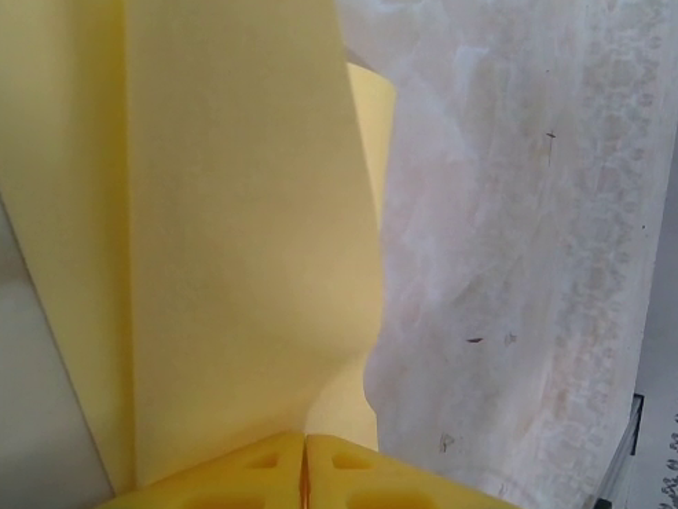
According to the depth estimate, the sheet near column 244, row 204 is 72 millimetres from the camera.
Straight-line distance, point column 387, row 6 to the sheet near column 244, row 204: 57 millimetres.
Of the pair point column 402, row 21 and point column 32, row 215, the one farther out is point column 402, row 21.
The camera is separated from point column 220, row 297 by 72 millimetres.
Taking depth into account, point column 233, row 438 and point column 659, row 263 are 654 millimetres apart.
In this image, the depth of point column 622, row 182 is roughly 342 millimetres.
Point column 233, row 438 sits 79 millimetres from the camera.
